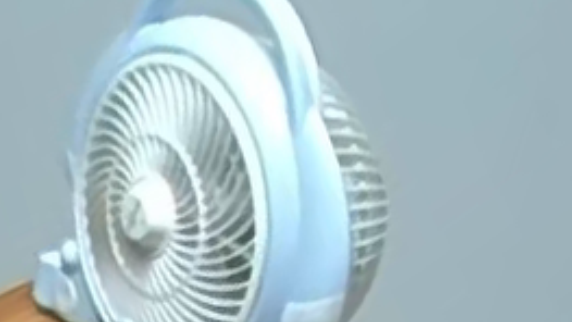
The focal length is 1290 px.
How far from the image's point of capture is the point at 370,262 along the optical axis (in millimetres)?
805

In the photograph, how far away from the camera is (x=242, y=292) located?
2.449 ft

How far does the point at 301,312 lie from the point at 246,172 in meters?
0.09

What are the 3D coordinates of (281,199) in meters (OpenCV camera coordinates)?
(-0.002, 0.021, 0.727)

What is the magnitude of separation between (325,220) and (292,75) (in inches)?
3.41

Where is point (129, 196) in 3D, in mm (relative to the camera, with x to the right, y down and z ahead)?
(-96, 22, 805)

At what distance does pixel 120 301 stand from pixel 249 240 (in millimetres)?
129

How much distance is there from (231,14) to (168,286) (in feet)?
0.55

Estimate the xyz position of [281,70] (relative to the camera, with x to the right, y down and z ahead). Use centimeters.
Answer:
(-0.2, -5.1, 74.3)

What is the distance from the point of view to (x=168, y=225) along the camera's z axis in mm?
776

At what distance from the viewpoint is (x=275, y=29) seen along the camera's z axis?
742mm

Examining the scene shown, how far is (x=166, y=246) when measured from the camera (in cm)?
78.0

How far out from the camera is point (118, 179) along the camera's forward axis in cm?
82.0

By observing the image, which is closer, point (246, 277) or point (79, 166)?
point (246, 277)

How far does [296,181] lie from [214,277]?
0.08 metres

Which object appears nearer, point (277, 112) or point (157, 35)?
point (277, 112)

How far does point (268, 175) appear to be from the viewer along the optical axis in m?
0.73

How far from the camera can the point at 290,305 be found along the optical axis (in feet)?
2.39

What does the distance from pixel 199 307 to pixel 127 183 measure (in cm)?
9.6

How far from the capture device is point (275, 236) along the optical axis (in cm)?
73.0

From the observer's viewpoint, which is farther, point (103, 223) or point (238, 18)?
point (103, 223)
